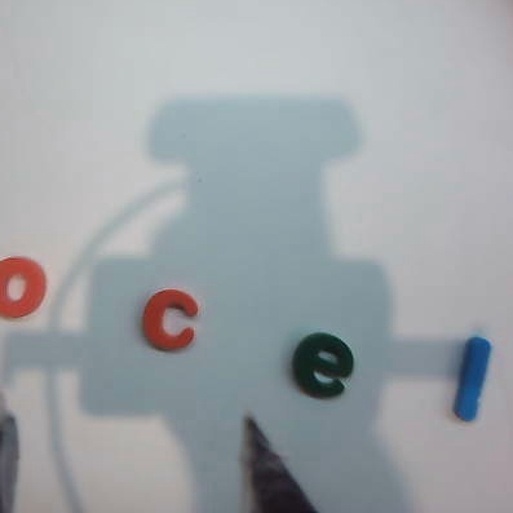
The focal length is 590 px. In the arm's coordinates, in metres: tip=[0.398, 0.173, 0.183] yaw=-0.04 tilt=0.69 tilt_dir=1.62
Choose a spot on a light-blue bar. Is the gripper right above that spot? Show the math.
Light-blue bar: at (472, 377)
Spot straight below the gripper: (190, 342)
Error right in the picture ~ 0.110 m
Error up in the picture ~ -0.011 m
Picture right, in the arm's axes = (cos(yaw), sin(yaw)) = (cos(-0.04), sin(-0.04)) = (0.999, -0.040)
Picture up, in the arm's axes = (-sin(yaw), cos(yaw)) = (0.040, 0.999)
Move = error right * picture right + error up * picture up = 0.110 * (0.999, -0.040) + (-0.011) * (0.040, 0.999) = (0.109, -0.015) m
Goal = tip + move = (0.398, 0.173) + (0.109, -0.015) = (0.507, 0.158) m
Distance to move = sqrt(0.109**2 + (-0.015)**2) = 0.110 m
Lined up (within 0.02 m)? 0.110 >= 0.02, so no
